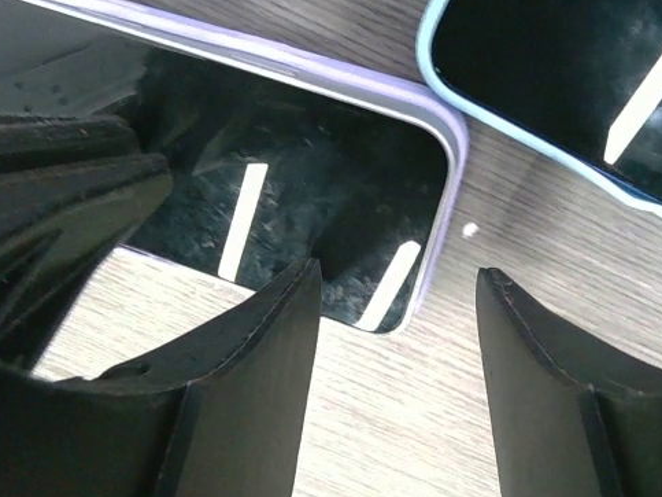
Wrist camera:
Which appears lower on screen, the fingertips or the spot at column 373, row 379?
The spot at column 373, row 379
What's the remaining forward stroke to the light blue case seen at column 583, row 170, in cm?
0.8
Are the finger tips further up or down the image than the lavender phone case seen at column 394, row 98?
Down
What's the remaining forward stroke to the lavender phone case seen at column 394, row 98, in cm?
2.1
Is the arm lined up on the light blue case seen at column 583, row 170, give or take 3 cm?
No
